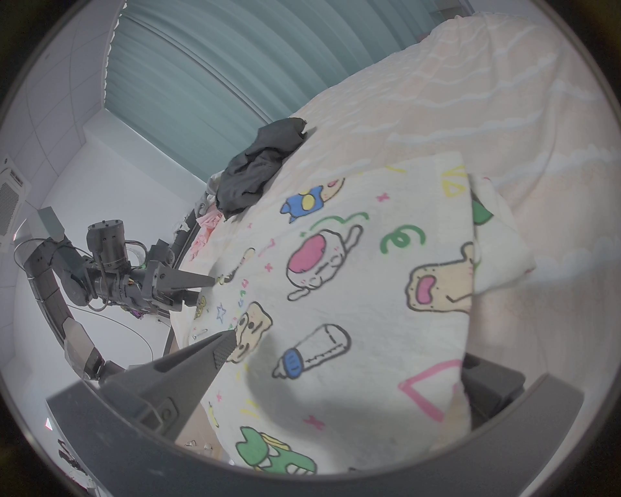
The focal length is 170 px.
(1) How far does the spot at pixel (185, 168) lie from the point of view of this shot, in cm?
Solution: ~202.8cm.
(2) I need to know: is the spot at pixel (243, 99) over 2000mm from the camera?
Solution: No.
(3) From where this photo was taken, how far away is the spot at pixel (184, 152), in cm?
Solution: ~176.1cm.
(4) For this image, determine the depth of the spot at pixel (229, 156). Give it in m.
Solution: ~1.792m.
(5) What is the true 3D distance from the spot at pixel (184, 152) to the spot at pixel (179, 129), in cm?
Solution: ~38.1cm.
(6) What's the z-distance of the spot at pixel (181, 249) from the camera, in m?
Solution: ~1.981m.
